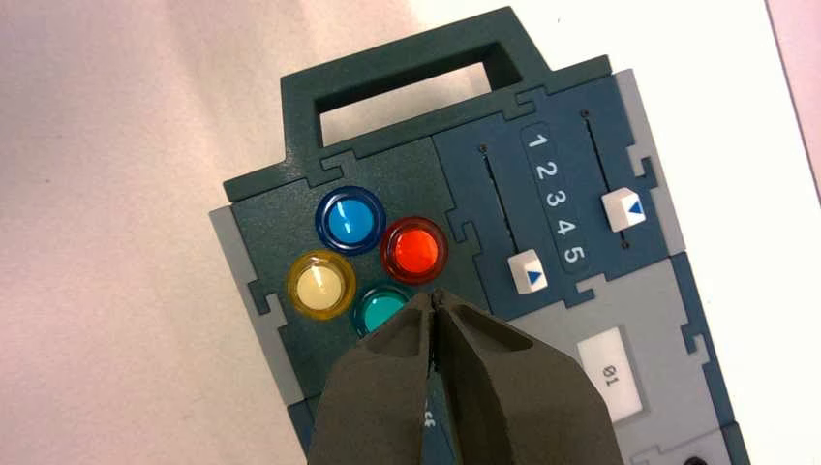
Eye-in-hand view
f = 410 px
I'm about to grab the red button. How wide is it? approximately 3.2 cm
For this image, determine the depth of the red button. approximately 19.4 cm
